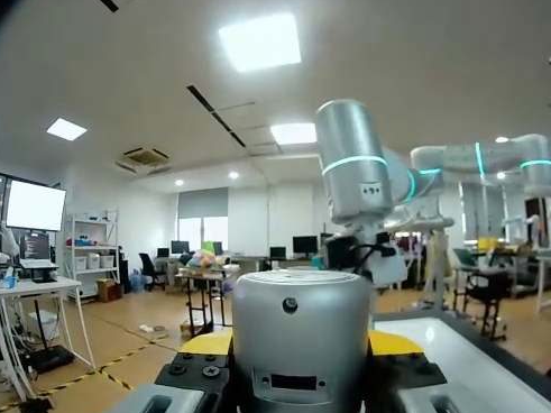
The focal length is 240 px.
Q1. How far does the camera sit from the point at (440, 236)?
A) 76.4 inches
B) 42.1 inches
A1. A) 76.4 inches

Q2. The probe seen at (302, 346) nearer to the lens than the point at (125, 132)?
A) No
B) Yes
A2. B) Yes

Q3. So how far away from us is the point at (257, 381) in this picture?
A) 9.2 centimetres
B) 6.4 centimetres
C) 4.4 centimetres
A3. B) 6.4 centimetres

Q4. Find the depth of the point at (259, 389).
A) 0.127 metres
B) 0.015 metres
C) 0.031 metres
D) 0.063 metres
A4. D) 0.063 metres

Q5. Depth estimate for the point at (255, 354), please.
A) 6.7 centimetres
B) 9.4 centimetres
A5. A) 6.7 centimetres

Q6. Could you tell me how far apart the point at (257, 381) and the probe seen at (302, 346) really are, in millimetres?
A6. 22 millimetres

